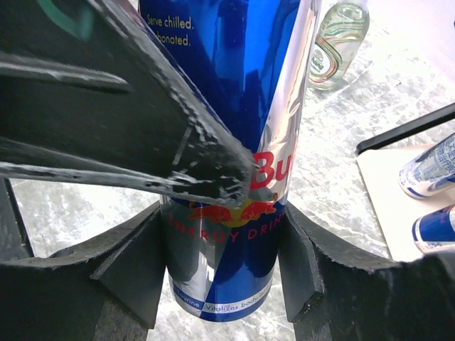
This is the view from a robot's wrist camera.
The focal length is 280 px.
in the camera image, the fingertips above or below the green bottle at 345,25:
below
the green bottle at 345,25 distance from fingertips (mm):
345
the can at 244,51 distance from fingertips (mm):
92
